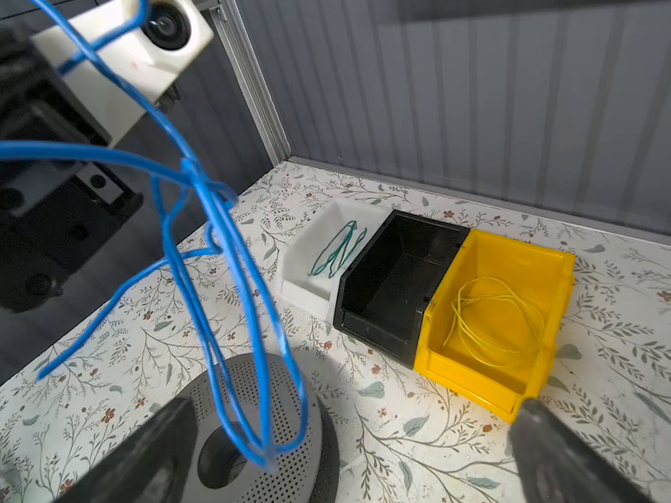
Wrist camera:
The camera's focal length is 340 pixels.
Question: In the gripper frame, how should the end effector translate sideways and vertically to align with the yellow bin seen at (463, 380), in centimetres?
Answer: 11.7 right and 20.5 down

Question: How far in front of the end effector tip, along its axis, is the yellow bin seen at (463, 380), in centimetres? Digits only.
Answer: 18.3

